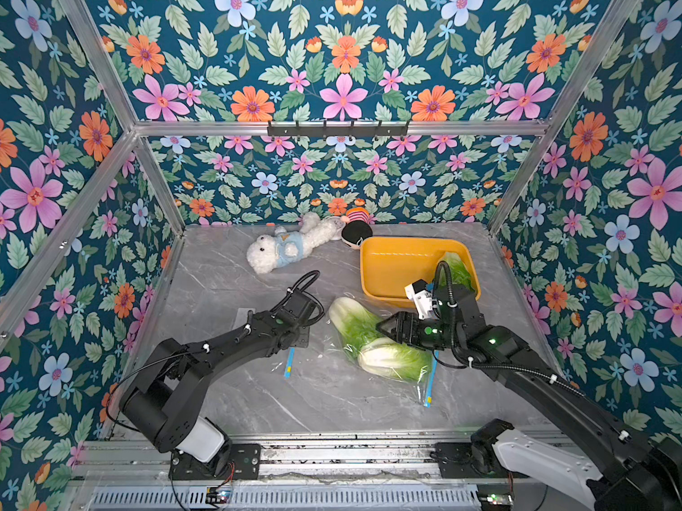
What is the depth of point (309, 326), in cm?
82.6
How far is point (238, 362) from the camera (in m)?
0.550
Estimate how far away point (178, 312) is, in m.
1.006
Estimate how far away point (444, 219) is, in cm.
124.7
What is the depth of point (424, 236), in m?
1.207
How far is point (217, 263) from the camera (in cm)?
112.5
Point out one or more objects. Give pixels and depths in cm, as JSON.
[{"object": "black striped plush toy", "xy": [356, 227], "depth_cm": 113.4}, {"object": "white plush bunny blue shirt", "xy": [265, 253], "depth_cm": 104.0}]
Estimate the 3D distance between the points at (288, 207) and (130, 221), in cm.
50.3
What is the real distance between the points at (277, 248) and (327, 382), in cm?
42.4
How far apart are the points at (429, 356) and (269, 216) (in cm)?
73.0
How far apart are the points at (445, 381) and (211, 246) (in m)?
0.865
